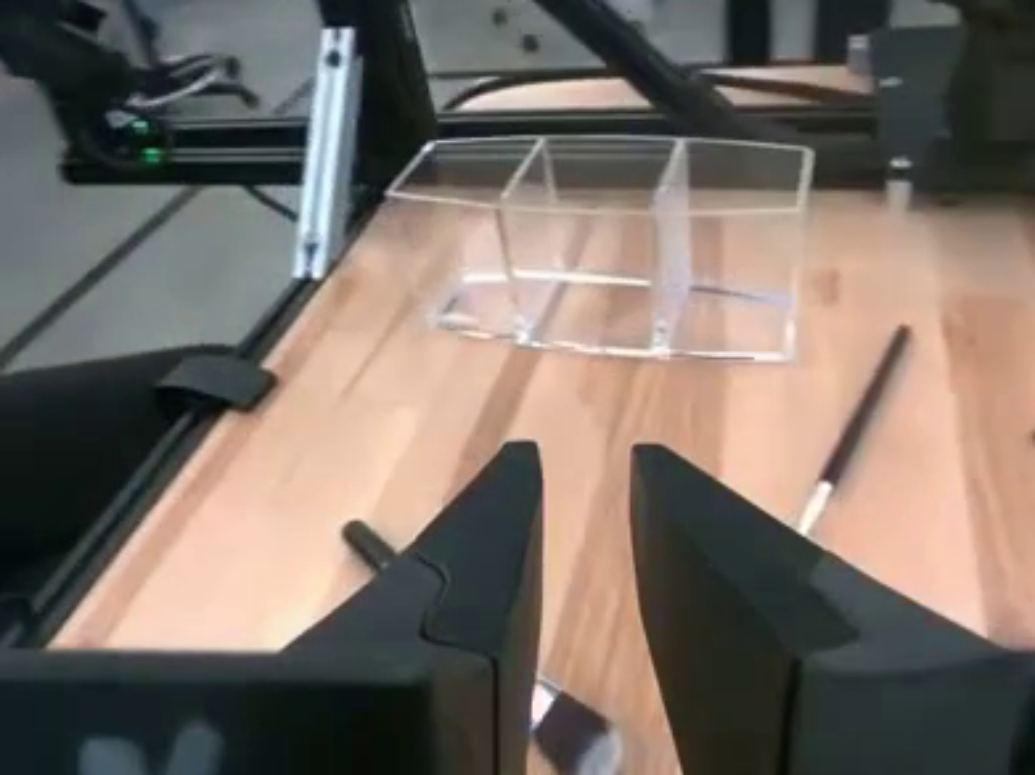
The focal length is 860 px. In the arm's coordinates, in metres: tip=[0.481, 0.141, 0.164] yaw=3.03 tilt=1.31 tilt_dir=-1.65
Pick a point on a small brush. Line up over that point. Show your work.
Small brush: at (581, 741)
Going straight down, the gripper lands: below the image
Gap right in the image ~ -0.006 m
Gap up in the image ~ 0.055 m
Image right, in the arm's axes = (cos(yaw), sin(yaw)) = (cos(3.03), sin(3.03)) = (-0.994, 0.111)
Image up, in the arm's axes = (-sin(yaw), cos(yaw)) = (-0.111, -0.994)
Move = gap right * image right + gap up * image up = -0.006 * (-0.994, 0.111) + 0.055 * (-0.111, -0.994) = (0.000, -0.055) m
Target = tip + move = (0.481, 0.141) + (0.000, -0.055) = (0.481, 0.086) m
Distance to move = sqrt(0.000**2 + (-0.055)**2) = 0.055 m
Already lined up (within 0.02 m)? 0.055 >= 0.02, so no
